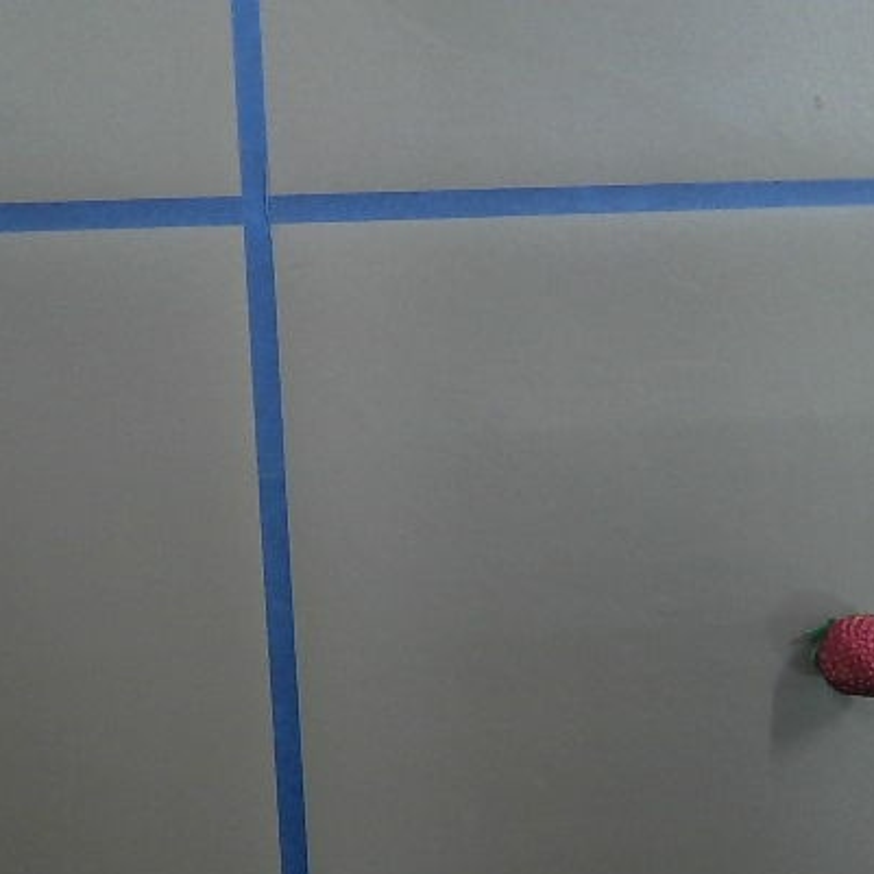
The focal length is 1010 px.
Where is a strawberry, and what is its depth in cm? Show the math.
Pixel: (862, 648)
Endpoints: (860, 615), (860, 696)
Span in pixels = 696 - 615 = 81 px
Physical span ≈ 2.9 cm
Depth = focal length × physical span / span in pixels = 1010 × 2.9 / 81 = 36.2 cm
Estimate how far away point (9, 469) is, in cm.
35.3
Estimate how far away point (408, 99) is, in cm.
35.5
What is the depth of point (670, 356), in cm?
36.9
